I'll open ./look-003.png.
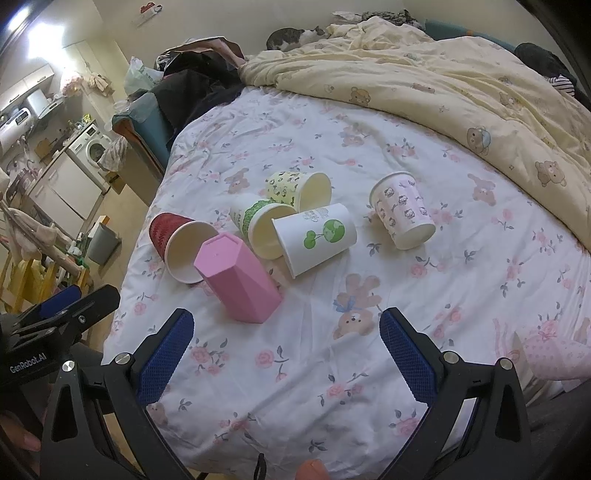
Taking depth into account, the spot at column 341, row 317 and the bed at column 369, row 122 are 385 millimetres apart.
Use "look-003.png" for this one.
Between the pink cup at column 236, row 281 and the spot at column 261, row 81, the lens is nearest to the pink cup at column 236, row 281.
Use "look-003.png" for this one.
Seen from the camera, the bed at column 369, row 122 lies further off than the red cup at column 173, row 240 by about 142 millimetres.
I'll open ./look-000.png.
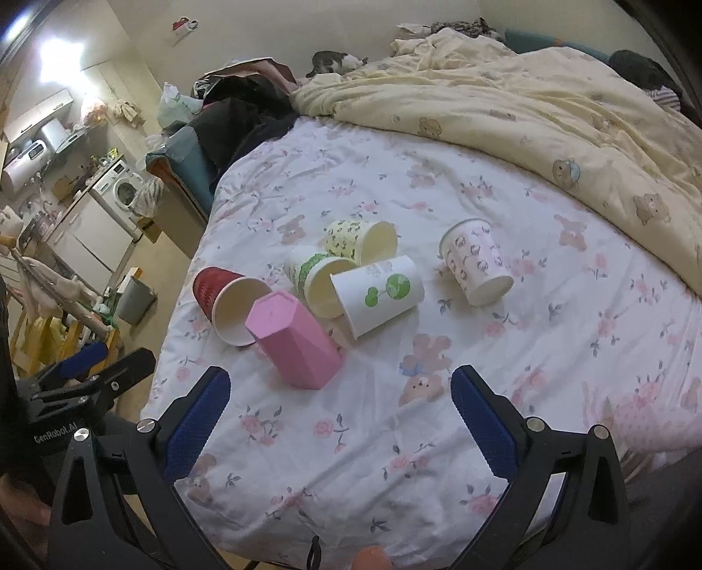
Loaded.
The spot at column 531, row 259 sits 259 millimetres from the camera.
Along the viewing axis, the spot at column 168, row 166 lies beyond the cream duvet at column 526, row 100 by 120 millimetres.
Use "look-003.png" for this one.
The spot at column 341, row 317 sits 224 millimetres from the camera.
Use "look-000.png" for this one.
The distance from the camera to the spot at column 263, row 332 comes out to 213 millimetres.
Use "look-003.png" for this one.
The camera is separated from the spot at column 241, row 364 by 221 millimetres.
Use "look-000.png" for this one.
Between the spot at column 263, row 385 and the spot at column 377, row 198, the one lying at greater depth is the spot at column 377, row 198.
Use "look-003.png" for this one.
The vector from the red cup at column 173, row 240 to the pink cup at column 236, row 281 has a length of 113 millimetres.
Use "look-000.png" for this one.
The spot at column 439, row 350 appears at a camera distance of 248 millimetres.
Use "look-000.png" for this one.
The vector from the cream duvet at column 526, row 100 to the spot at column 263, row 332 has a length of 663 millimetres.
